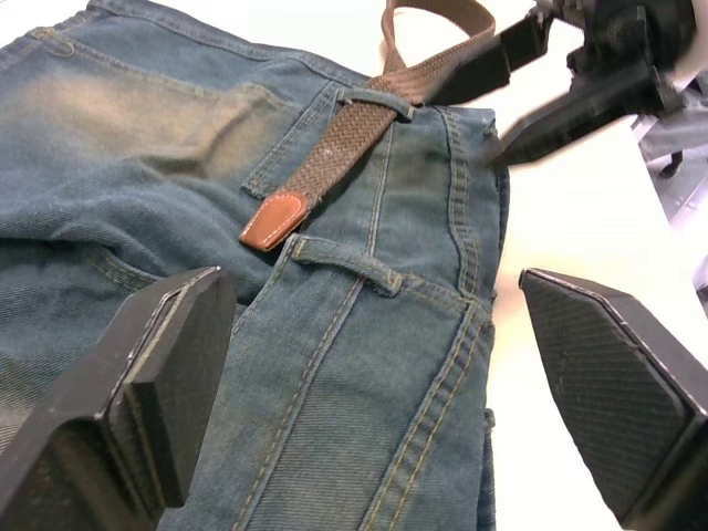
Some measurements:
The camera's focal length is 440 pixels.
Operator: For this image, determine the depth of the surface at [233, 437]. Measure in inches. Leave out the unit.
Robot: 6.5
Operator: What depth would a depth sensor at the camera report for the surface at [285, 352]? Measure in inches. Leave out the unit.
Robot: 7.1
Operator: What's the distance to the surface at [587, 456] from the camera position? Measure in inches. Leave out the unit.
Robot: 3.0
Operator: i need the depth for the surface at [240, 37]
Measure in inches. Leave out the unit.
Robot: 14.5
